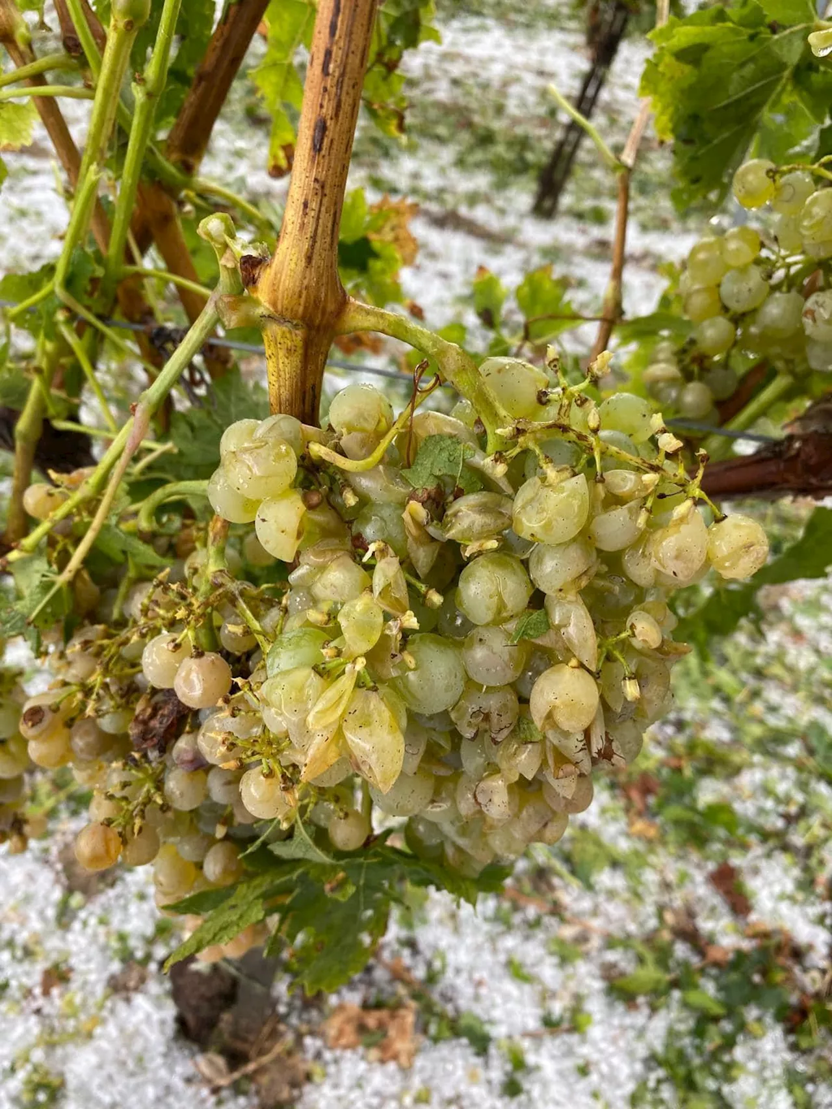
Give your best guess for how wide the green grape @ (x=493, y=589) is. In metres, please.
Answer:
approximately 0.015 m
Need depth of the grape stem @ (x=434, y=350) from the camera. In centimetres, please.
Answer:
approximately 22.3 cm
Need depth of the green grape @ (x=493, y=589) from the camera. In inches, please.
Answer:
approximately 8.9 in
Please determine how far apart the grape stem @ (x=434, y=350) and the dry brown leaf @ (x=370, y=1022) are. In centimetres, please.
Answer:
approximately 47.3 cm
